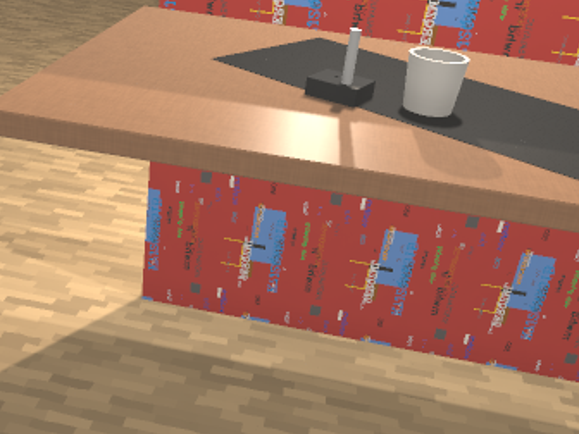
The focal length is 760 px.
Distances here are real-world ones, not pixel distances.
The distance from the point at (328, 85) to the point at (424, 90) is 11.5 cm.
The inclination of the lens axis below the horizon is 25 deg.
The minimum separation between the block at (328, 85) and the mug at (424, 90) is 3.7 cm.
